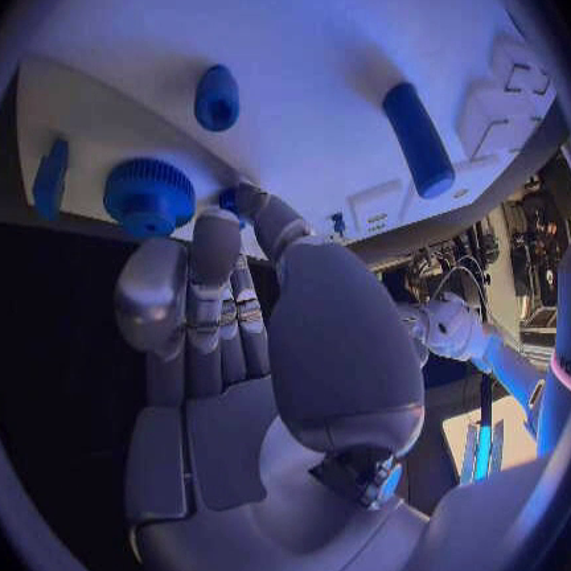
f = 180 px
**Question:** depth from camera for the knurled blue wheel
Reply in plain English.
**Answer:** Approximately 77 mm.

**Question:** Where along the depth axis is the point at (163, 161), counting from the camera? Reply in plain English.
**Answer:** 73 mm or so.

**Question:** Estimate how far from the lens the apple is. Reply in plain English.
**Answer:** This image doesn't seem to have an apple in it.

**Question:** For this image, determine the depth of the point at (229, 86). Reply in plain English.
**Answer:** The depth is 34 mm.

